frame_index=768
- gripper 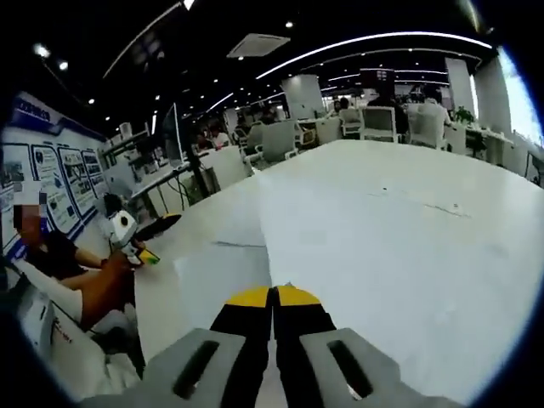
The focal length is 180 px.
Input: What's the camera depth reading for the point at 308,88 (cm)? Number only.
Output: 538.5
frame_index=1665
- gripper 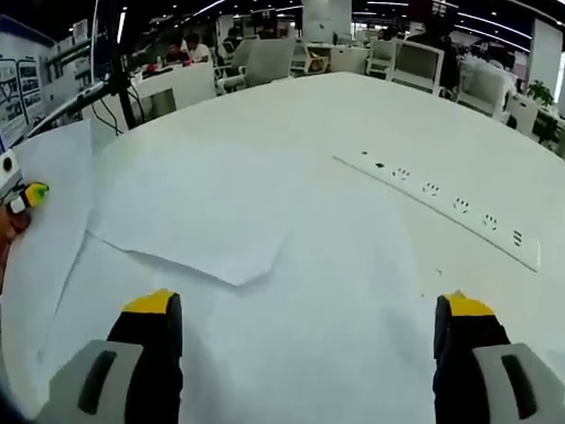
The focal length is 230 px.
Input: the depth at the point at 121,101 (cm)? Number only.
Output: 58.0
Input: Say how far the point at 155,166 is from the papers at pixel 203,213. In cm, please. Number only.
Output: 15.9
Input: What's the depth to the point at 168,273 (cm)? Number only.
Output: 17.4
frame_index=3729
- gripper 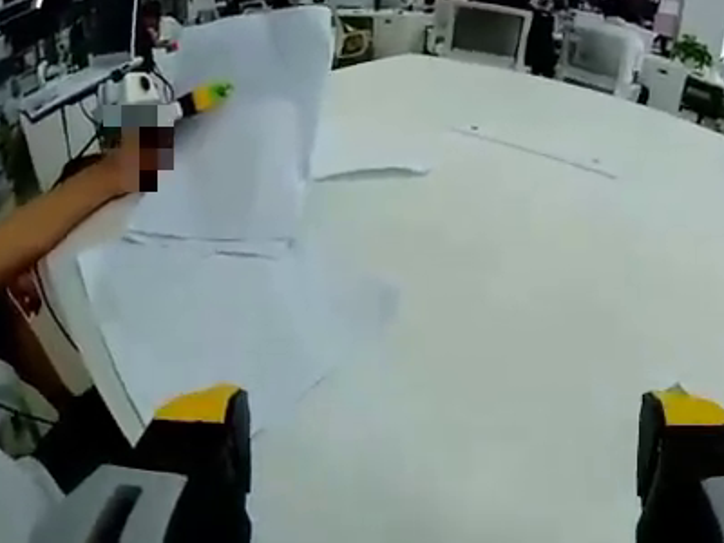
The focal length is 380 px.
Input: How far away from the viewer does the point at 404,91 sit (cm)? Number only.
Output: 74.8
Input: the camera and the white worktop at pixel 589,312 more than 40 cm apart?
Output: no
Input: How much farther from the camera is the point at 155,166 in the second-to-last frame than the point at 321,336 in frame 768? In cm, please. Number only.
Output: 24.4
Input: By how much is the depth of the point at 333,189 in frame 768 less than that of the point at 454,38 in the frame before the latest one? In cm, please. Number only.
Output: 322.0
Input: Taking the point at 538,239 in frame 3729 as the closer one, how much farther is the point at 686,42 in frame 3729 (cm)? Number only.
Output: 157.7
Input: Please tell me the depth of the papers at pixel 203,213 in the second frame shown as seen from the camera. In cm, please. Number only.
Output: 22.6
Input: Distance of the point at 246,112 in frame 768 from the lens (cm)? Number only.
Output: 484.4
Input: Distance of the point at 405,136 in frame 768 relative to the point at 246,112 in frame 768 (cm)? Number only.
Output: 444.5
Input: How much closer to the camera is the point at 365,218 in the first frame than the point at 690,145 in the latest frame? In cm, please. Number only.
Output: 23.1
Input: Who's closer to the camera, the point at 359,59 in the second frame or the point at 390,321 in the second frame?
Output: point at 390,321 in the second frame
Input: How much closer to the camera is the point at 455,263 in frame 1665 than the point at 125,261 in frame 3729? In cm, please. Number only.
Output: 18.9
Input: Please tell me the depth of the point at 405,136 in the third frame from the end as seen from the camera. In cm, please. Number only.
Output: 168.8
